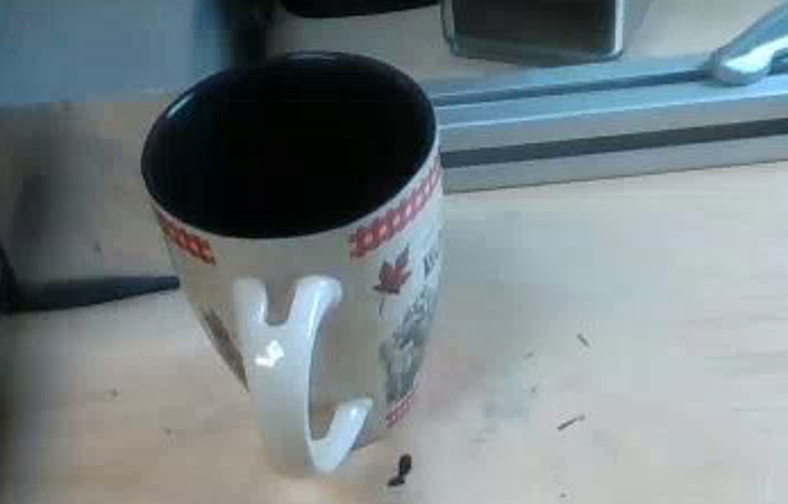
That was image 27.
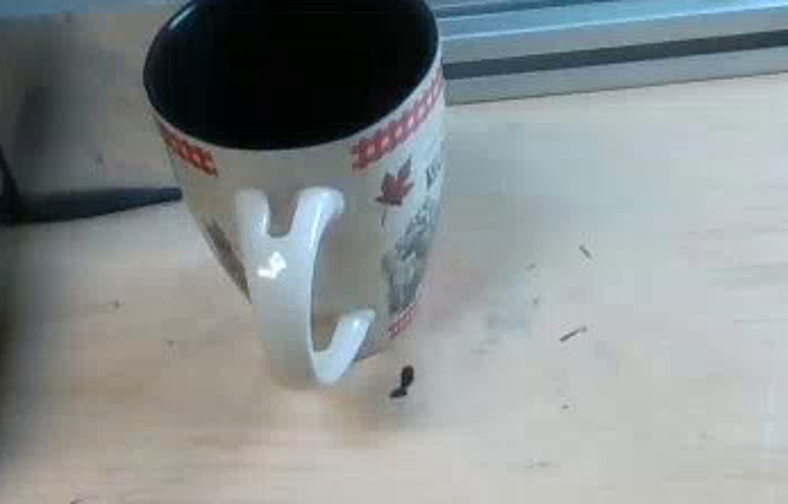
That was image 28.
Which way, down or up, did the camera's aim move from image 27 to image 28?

down

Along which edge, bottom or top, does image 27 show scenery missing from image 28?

top

